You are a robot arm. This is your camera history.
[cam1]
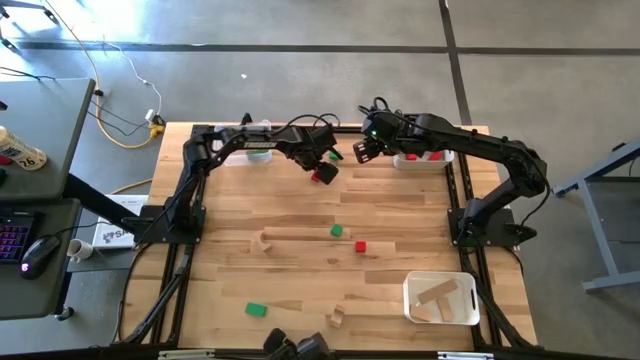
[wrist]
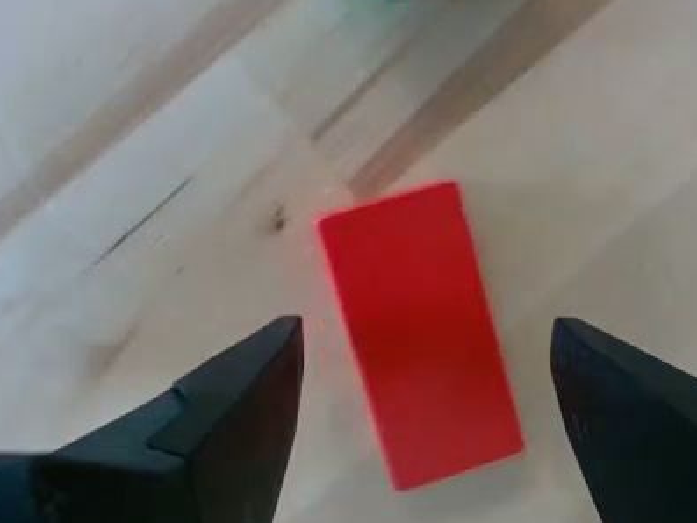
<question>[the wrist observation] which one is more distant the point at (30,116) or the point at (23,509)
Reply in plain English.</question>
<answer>When the point at (30,116) and the point at (23,509) are compared by camera distance, the farther is the point at (30,116).</answer>
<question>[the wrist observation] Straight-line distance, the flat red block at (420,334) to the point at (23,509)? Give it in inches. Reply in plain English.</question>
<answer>The segment joining the flat red block at (420,334) and the point at (23,509) has a length of 3.5 inches.</answer>
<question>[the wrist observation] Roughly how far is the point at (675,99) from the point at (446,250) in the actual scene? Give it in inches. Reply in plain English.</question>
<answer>Straight-line distance, the point at (675,99) to the point at (446,250): 2.7 inches.</answer>
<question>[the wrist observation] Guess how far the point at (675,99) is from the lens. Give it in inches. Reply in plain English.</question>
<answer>The point at (675,99) sits 5.0 inches from the camera.</answer>
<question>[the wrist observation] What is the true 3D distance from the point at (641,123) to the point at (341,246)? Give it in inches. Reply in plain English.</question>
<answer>The straight-line distance between the point at (641,123) and the point at (341,246) is 3.0 inches.</answer>
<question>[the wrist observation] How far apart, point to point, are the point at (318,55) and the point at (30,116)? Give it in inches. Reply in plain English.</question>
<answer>The vector from the point at (318,55) to the point at (30,116) has a length of 2.4 inches.</answer>
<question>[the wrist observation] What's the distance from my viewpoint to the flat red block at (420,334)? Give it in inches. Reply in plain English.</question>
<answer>The scene depth at the flat red block at (420,334) is 4.7 inches.</answer>
